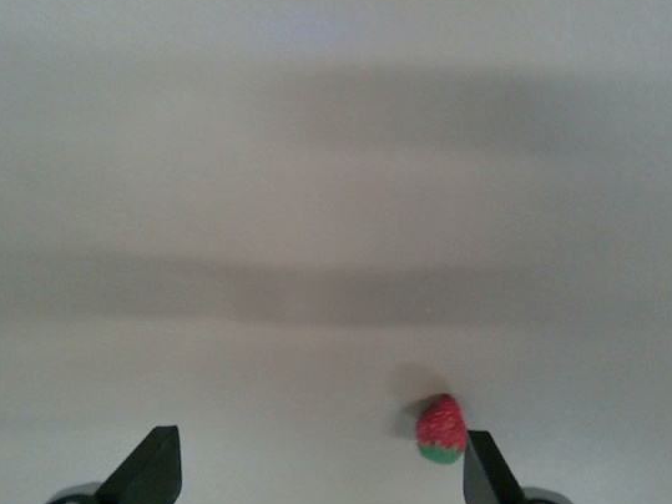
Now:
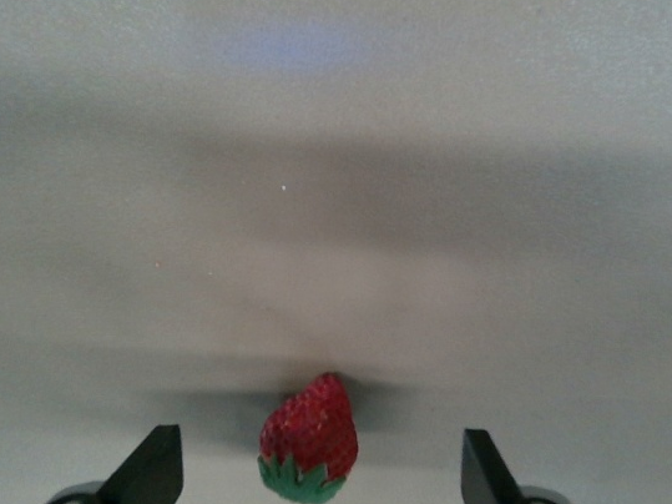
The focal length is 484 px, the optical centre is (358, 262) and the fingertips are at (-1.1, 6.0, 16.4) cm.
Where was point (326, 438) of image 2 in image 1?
[455, 433]
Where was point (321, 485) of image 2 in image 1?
[453, 454]
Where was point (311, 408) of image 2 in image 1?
[445, 418]
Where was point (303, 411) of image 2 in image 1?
[441, 420]
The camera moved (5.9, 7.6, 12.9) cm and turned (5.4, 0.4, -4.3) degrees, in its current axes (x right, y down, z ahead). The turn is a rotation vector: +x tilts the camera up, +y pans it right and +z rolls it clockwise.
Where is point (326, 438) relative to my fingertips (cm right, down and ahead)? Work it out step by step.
Same point in image 1: (455, 433)
Lens distortion: small
Corrected for the turn = (455, 433) rotated by (-5.4, -0.4, 4.3) degrees = (440, 493)
Shift in x = 440 - 326 = 114 px
Pixels from centre = 440 - 358 = 82 px
Depth = (focal length × move right - pixels from centre × move ahead) / shift = (484 × 5.9 - 82 × 12.9) / 114 = (2855.6 - 1057.8) / 114 = 1797.8 / 114 = 15.8 cm
Right of the camera = (x - centre x) × depth / focal length = (326 - 358) × 15.8 / 484 = -1.0 cm
Down from the camera = (y - centre y) × depth / focal length = (438 - 262) × 15.8 / 484 = 5.7 cm
From the fingertips = (right, down, depth) - fingertips = (-1.0, 5.7, 15.8) - (-1.1, 6.0, 16.4) = (0.1, -0.3, -0.6) cm
Between the fingers? yes
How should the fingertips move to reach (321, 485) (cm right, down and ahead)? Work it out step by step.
Same point in image 1: (453, 454)
Lens distortion: small
Corrected for the turn = (453, 454) rotated by (-5.4, -0.4, 4.3) degrees = (437, 516)
Shift in x = 437 - 321 = 116 px
Pixels from centre = 437 - 358 = 79 px
Depth = (focal length × move right - pixels from centre × move ahead) / shift = (484 × 5.9 - 79 × 12.9) / 116 = (2855.6 - 1019.1) / 116 = 1836.5 / 116 = 15.8 cm
Right of the camera = (x - centre x) × depth / focal length = (321 - 358) × 15.8 / 484 = -1.2 cm
Down from the camera = (y - centre y) × depth / focal length = (485 - 262) × 15.8 / 484 = 7.3 cm
From the fingertips = (right, down, depth) - fingertips = (-1.2, 7.3, 15.8) - (-1.1, 6.0, 16.4) = (-0.1, 1.3, -0.6) cm
Between the fingers? maybe
